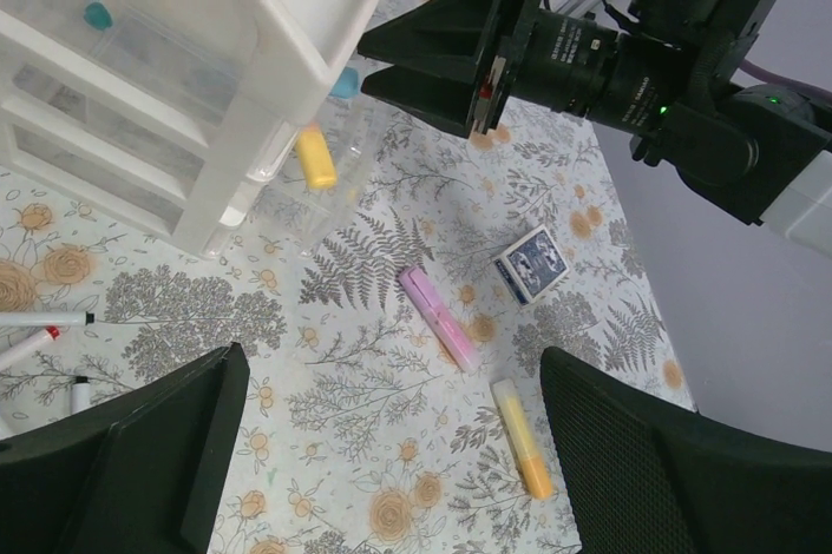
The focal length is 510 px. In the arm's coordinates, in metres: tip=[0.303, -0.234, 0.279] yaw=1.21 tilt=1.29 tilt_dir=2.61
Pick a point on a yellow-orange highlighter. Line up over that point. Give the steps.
Yellow-orange highlighter: pixel (532, 466)
Where the gripper would land: (198, 428)
Gap right in the picture: about 0.310 m
Gap up in the picture: about -0.020 m
Picture right, in the arm's axes = (cos(yaw), sin(yaw)) = (cos(1.21), sin(1.21)) = (0.353, 0.936)
Picture up, in the arm's axes = (-sin(yaw), cos(yaw)) = (-0.936, 0.353)
Move = gap right * picture right + gap up * picture up = 0.310 * (0.353, 0.936) + (-0.020) * (-0.936, 0.353) = (0.128, 0.283) m
New position = tip + move = (0.303, -0.234) + (0.128, 0.283) = (0.431, 0.049) m
Length of the move = sqrt(0.128^2 + 0.283^2) = 0.311 m
Lined up already (within 0.02 m)? 0.311 >= 0.02, so no
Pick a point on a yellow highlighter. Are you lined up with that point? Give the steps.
Yellow highlighter: pixel (323, 176)
Where the gripper would land: (198, 428)
Gap right in the picture: about 0.043 m
Gap up in the picture: about 0.171 m
Picture right, in the arm's axes = (cos(yaw), sin(yaw)) = (cos(1.21), sin(1.21)) = (0.353, 0.936)
Picture up, in the arm's axes = (-sin(yaw), cos(yaw)) = (-0.936, 0.353)
Move = gap right * picture right + gap up * picture up = 0.043 * (0.353, 0.936) + 0.171 * (-0.936, 0.353) = (-0.145, 0.101) m
New position = tip + move = (0.303, -0.234) + (-0.145, 0.101) = (0.158, -0.133) m
Length of the move = sqrt((-0.145)^2 + 0.101^2) = 0.177 m
Lined up (within 0.02 m)? 0.177 >= 0.02, so no
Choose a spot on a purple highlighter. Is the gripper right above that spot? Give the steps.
Purple highlighter: pixel (418, 285)
Where the gripper would land: (198, 428)
Gap right in the picture: about 0.177 m
Gap up in the picture: about 0.140 m
Picture right, in the arm's axes = (cos(yaw), sin(yaw)) = (cos(1.21), sin(1.21)) = (0.353, 0.936)
Picture up, in the arm's axes = (-sin(yaw), cos(yaw)) = (-0.936, 0.353)
Move = gap right * picture right + gap up * picture up = 0.177 * (0.353, 0.936) + 0.140 * (-0.936, 0.353) = (-0.069, 0.215) m
New position = tip + move = (0.303, -0.234) + (-0.069, 0.215) = (0.234, -0.019) m
Length of the move = sqrt((-0.069)^2 + 0.215^2) = 0.226 m
Lined up (within 0.02 m)? 0.226 >= 0.02, so no
